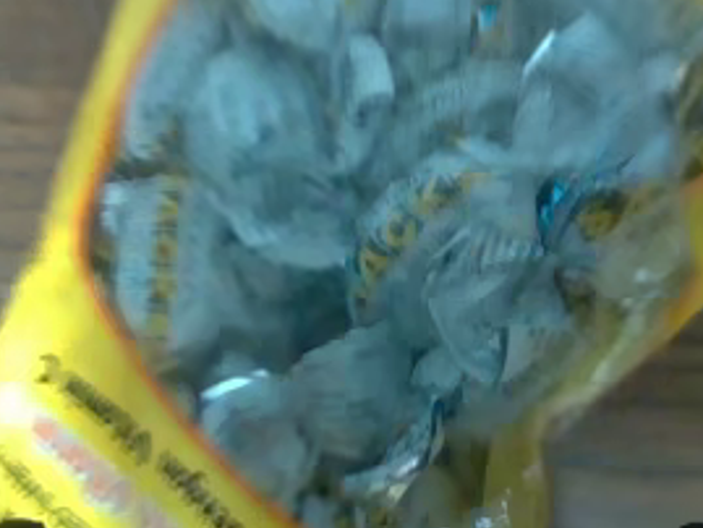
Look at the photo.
Pick the farther one: the spot at pixel (69, 61) or the spot at pixel (550, 184).

The spot at pixel (69, 61), by depth.

Pick the farther one: the spot at pixel (688, 74) or the spot at pixel (633, 487).

The spot at pixel (633, 487), by depth.

distance camera the spot at pixel (299, 260)
(in centimeters)

That's 11.8 cm.

The spot at pixel (189, 220) is how far from the spot at pixel (69, 61) in centimeters?

Looks like 3.9 cm.

camera to the spot at pixel (189, 220) distance pls
(in centimeters)

It's 11.8 cm away.

Give me the range from the camera to the spot at pixel (414, 11). (in centimeters)

It's about 11.5 cm away.

Calculate the distance from the spot at pixel (633, 487) to the spot at pixel (414, 11). (in centimeters)

Around 8.1 cm.

Find the real distance, not the image one, between the spot at pixel (550, 184) and the spot at pixel (299, 260). (in centimeters)

Approximately 3.5 cm.

